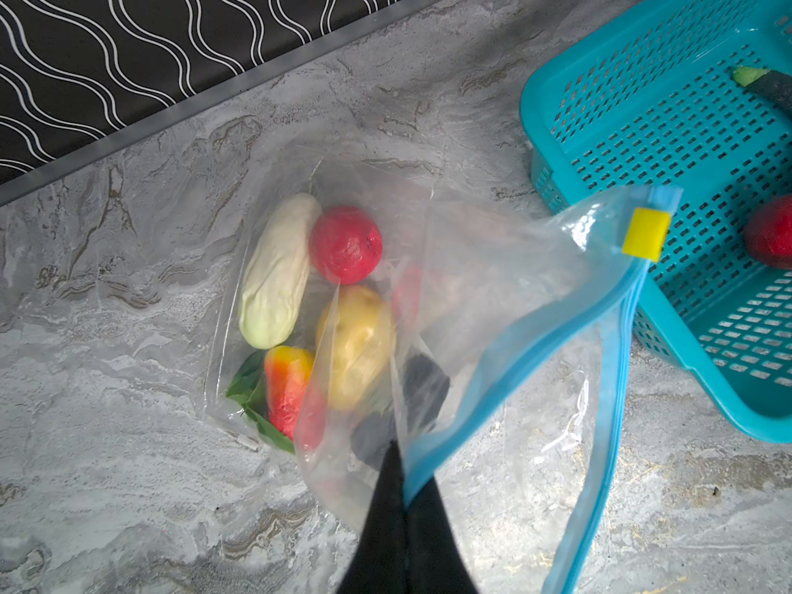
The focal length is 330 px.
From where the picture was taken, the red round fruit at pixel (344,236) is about two hundred seventy-two millimetres away.
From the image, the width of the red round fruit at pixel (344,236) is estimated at sixty millimetres.
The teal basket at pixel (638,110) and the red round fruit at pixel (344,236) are three hundred ten millimetres apart.
